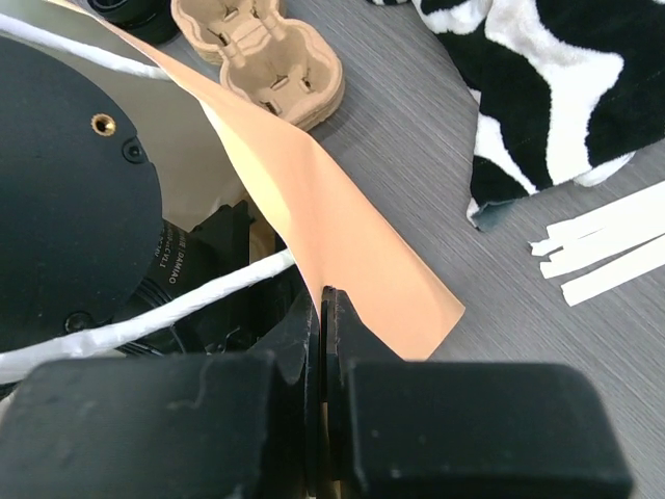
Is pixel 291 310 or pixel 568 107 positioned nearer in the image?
pixel 291 310

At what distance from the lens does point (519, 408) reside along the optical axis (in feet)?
0.107

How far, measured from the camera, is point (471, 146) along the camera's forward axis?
398mm

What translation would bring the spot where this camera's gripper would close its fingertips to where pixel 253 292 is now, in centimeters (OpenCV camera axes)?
(-3.3, 0.1, 2.8)

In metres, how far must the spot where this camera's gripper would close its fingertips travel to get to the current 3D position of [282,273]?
0.036

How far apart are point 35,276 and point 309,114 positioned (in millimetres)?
302

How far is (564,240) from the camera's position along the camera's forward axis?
1.196 ft

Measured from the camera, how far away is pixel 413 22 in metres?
0.434

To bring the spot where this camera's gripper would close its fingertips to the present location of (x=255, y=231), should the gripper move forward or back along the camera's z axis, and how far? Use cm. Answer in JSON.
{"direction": "forward", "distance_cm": 5.5}

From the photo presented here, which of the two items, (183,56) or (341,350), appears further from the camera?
(183,56)

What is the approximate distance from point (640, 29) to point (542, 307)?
21.9 centimetres

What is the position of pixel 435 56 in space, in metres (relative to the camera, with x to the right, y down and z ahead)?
(0.106, -0.201, 0.422)

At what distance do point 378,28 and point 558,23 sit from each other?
0.658ft

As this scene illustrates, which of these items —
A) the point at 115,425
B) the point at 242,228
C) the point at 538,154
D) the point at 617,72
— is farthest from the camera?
the point at 538,154

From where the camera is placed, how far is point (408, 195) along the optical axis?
40.0 centimetres

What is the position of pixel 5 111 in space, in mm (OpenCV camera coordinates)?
(-78, -33, 96)

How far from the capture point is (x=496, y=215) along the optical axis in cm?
37.0

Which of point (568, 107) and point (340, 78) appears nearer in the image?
point (568, 107)

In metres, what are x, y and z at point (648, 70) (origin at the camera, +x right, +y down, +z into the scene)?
(0.217, -0.124, 0.278)

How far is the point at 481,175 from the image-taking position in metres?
0.370

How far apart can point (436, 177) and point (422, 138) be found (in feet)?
0.142

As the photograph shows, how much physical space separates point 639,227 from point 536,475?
0.414m

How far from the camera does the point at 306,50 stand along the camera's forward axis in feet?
1.275

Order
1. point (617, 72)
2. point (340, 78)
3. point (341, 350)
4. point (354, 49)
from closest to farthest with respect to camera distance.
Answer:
point (341, 350)
point (617, 72)
point (340, 78)
point (354, 49)

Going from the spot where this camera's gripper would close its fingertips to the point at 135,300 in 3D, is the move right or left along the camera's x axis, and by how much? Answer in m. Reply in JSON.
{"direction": "left", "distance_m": 0.071}

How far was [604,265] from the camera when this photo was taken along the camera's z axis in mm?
356

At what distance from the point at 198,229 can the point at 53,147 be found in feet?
0.353
